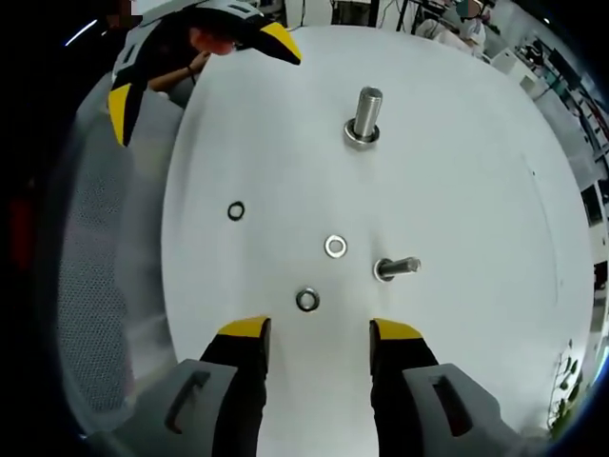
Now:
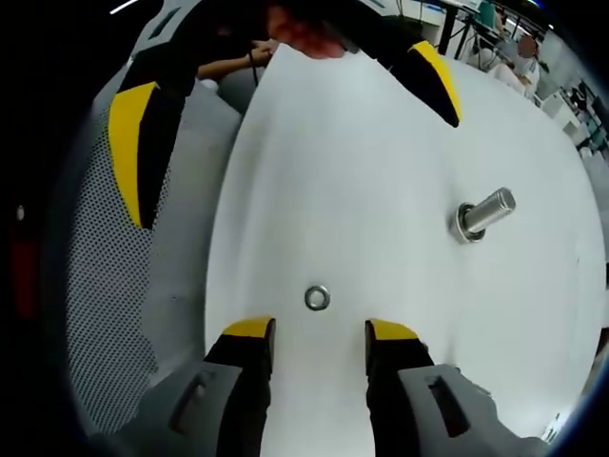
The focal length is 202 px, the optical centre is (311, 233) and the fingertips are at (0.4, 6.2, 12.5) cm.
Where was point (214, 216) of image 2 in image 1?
[164, 191]
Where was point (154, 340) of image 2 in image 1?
[125, 294]
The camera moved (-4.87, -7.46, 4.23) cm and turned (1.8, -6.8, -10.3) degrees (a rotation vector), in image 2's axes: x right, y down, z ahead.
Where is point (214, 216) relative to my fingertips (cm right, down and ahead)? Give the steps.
Match in image 1: (164, 191)
Lens distortion: too large to triangulate
Depth by eye ≈ 19.3 cm
Right of the camera ≈ -10.1 cm
Down from the camera ≈ -1.7 cm
From the fingertips = (right, down, depth) - fingertips = (-10.1, -1.7, 19.3) - (0.4, 6.2, 12.5) = (-10.5, -7.9, 6.8) cm
Would the fingertips close on that exact spot? no
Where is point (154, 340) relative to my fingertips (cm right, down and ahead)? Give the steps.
Match in image 1: (125, 294)
Lens distortion: too large to triangulate
Depth by eye ≈ 13.9 cm
Right of the camera ≈ -16.3 cm
Down from the camera ≈ 11.1 cm
From the fingertips = (right, down, depth) - fingertips = (-16.3, 11.1, 13.9) - (0.4, 6.2, 12.5) = (-16.7, 4.9, 1.4) cm
Would the fingertips close on that exact spot? no
